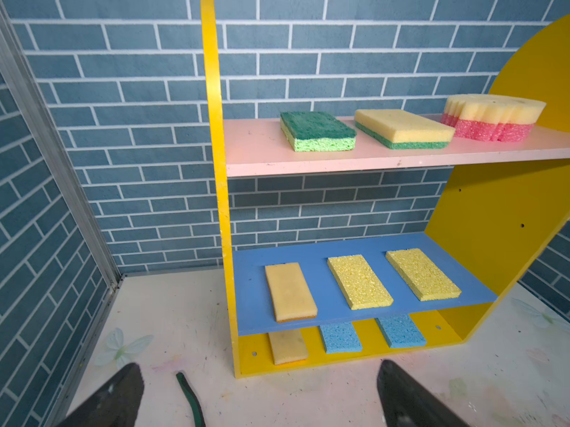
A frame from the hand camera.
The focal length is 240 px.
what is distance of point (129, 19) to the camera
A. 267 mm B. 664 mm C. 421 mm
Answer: C.
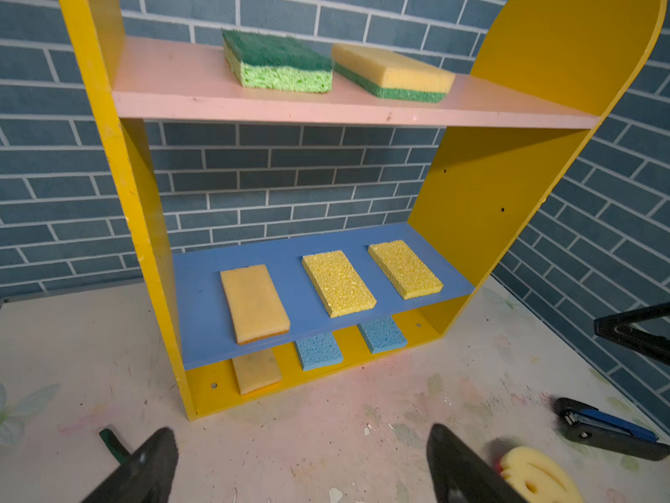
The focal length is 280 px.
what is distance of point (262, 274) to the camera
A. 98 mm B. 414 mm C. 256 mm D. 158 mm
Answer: B.
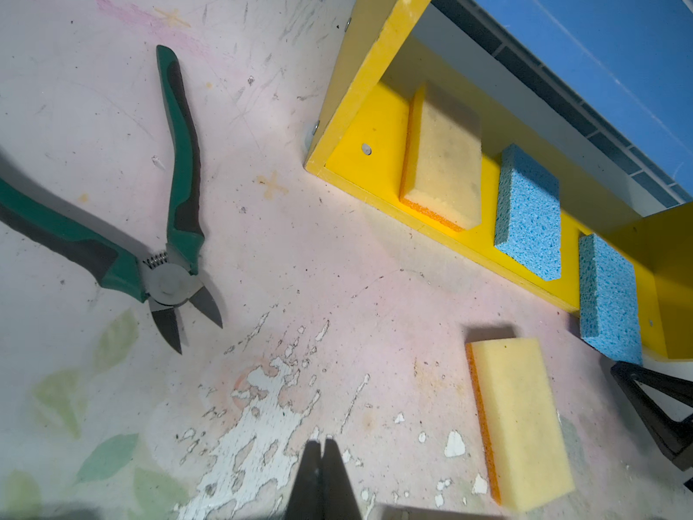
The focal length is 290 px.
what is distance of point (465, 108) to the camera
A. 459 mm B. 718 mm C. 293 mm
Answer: C.
